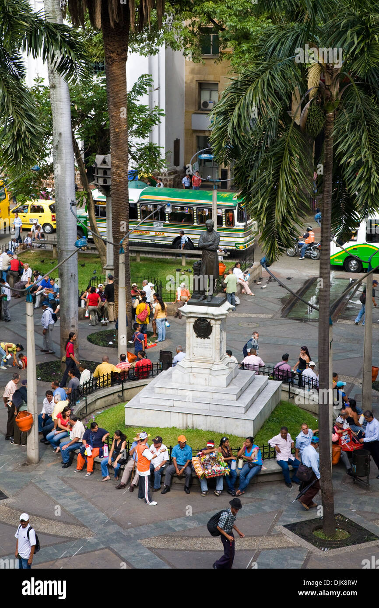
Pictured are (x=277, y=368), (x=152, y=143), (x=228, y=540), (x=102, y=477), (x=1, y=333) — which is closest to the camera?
(x=228, y=540)

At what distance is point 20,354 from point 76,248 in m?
4.00

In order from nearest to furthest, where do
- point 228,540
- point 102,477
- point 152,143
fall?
1. point 228,540
2. point 102,477
3. point 152,143

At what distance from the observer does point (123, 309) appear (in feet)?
74.2

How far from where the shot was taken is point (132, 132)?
31609 millimetres

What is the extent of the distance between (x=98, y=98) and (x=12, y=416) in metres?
16.7

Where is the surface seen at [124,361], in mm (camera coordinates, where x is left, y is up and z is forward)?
(1688, -1473, 20906)

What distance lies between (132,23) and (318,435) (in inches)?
491

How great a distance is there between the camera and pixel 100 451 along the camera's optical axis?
54.9 feet

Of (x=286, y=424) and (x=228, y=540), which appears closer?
(x=228, y=540)

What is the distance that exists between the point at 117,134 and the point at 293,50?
1175 cm

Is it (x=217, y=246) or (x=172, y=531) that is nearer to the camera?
(x=172, y=531)

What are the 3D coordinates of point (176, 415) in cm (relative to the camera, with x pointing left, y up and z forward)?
(29, -248, 1797)

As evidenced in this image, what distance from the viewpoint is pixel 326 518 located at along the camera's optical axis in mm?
14219

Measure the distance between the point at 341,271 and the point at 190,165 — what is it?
12.3 meters

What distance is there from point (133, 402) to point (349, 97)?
27.8 feet

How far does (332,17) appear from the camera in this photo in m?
14.0

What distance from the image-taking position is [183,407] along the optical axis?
59.3ft

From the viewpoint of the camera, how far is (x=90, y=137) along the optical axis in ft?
105

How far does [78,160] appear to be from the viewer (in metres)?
32.1

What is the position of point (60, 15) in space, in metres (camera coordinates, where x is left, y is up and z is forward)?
(3.43, 7.70, 21.58)

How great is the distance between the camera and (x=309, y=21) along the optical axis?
13.3 m

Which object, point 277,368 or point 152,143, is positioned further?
point 152,143
